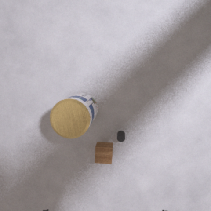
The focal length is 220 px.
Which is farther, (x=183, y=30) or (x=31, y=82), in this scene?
(x=31, y=82)

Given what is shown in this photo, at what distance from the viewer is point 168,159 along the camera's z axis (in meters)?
0.48

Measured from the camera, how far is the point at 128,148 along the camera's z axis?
48.2cm

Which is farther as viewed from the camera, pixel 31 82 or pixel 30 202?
pixel 30 202

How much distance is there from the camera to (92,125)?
481 mm

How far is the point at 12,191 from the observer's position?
0.52m

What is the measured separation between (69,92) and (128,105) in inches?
5.06

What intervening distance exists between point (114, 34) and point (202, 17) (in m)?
0.18

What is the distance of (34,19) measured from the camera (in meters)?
0.46

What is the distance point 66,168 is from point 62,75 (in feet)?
0.67

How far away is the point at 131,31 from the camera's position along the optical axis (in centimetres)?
44.9

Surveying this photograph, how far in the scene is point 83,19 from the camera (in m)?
0.45

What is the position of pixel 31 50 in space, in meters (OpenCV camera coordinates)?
(-0.153, -0.115, 0.470)

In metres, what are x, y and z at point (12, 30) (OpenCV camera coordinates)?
(-0.193, -0.155, 0.467)

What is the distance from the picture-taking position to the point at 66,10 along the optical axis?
0.45m

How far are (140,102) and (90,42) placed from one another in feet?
0.54
